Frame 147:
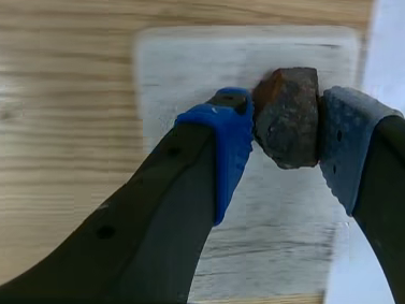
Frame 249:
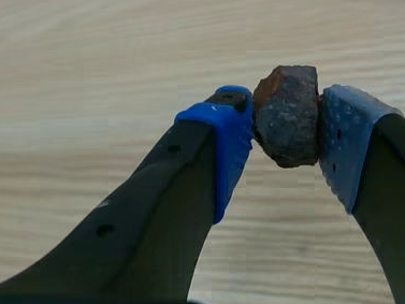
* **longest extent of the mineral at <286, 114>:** 3.4 cm
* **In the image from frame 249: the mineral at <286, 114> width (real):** 2.0 cm
